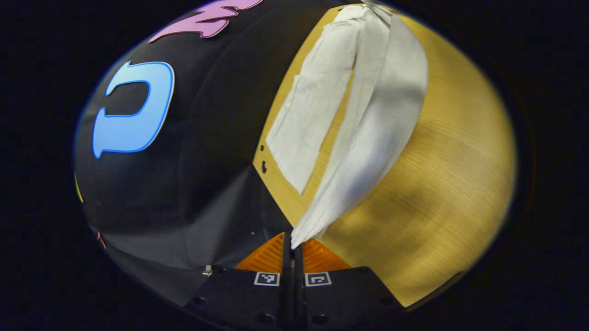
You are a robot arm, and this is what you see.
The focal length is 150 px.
Of the spot at pixel <245, 76> and the spot at pixel <237, 117>, the one in front from the camera's view is the spot at pixel <245, 76>.
The image puts the spot at pixel <347, 77> at a depth of 0.22 m.
Between the spot at pixel <347, 77> and the spot at pixel <407, 191>, the distance is 0.25 m.
The depth of the spot at pixel <280, 182> is 0.39 m.
